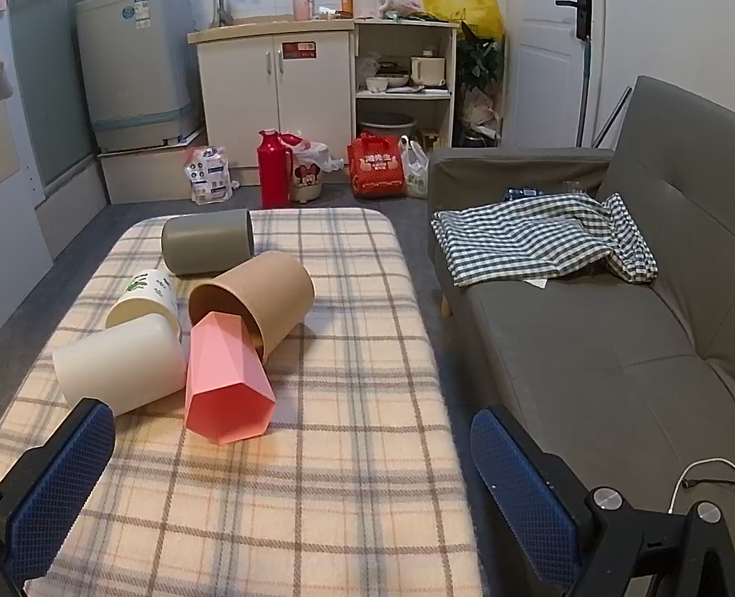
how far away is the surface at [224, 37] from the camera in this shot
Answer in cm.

157.1 centimeters, roughly.

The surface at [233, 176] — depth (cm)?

Roughly 197.0 centimeters.

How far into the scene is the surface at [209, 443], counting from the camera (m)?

Somewhere near 0.301 meters.

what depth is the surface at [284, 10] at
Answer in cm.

184.6 centimeters from the camera.

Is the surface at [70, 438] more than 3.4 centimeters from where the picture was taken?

Yep

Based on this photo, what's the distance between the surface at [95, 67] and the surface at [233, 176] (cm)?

My estimate is 89.3 centimeters.

